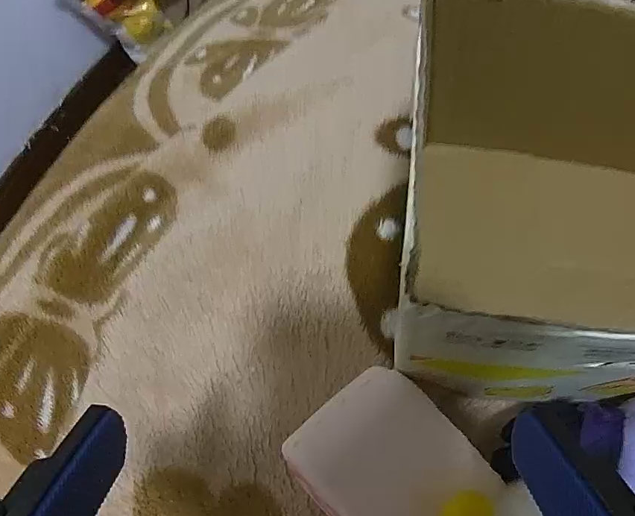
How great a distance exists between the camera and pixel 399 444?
14.3cm

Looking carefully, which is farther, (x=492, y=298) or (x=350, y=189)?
(x=350, y=189)

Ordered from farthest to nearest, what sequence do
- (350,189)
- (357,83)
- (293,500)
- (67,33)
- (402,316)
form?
(67,33) → (357,83) → (350,189) → (293,500) → (402,316)

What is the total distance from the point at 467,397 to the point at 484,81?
0.489 feet

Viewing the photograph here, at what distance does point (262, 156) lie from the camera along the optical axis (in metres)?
0.278

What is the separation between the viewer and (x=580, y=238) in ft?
0.703

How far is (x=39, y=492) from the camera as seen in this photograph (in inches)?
2.56

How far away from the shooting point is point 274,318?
0.227 m

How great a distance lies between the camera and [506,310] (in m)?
0.202

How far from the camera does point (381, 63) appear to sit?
0.310 metres

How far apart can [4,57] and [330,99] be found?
0.948m

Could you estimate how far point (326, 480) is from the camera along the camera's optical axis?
0.138 m

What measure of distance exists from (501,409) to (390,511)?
85mm

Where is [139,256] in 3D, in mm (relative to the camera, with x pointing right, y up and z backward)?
(-105, 1, -259)

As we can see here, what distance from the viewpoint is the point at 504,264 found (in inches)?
8.44

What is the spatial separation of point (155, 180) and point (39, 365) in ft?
0.458

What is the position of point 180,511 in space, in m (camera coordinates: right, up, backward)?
(-0.063, -0.116, -0.182)

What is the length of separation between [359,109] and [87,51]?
1062mm

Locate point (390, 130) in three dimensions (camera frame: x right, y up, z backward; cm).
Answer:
(4.5, 7.9, -27.5)

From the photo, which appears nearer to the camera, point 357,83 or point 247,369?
point 247,369

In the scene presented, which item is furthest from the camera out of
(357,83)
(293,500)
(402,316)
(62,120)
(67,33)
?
(62,120)

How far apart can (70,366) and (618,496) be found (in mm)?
263

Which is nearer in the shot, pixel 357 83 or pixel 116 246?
pixel 116 246
